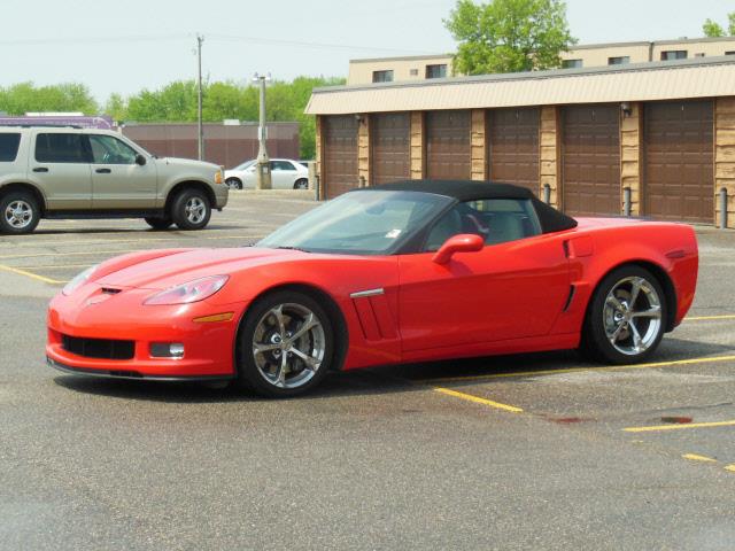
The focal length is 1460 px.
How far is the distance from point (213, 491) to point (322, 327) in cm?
253

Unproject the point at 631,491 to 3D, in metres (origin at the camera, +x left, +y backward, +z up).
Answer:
(-1.12, -6.18, -0.92)

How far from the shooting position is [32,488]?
621 centimetres

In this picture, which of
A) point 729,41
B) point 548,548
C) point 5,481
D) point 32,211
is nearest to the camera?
point 548,548

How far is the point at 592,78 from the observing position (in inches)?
1267

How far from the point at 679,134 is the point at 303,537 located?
25567mm

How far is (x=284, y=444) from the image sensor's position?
7.16 meters

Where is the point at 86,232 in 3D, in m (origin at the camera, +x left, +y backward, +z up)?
(5.06, -26.28, 0.78)

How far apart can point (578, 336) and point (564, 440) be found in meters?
2.47

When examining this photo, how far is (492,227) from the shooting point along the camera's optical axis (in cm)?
949

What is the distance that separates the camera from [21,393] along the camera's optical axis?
28.4ft

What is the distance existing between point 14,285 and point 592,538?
11.5m

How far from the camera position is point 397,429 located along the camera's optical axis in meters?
7.57

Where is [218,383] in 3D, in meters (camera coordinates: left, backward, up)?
(0.91, -8.91, -0.66)

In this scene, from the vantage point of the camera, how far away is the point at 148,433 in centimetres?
743

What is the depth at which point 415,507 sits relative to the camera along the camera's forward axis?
5898 millimetres

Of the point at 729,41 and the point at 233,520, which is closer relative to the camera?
the point at 233,520

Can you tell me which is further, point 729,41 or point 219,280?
point 729,41

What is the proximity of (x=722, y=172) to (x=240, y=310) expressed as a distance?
21.9 meters

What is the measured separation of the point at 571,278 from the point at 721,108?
20.1m

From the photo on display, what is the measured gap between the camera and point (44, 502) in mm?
5965

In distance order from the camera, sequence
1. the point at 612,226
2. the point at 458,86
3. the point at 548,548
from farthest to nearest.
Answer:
the point at 458,86, the point at 612,226, the point at 548,548
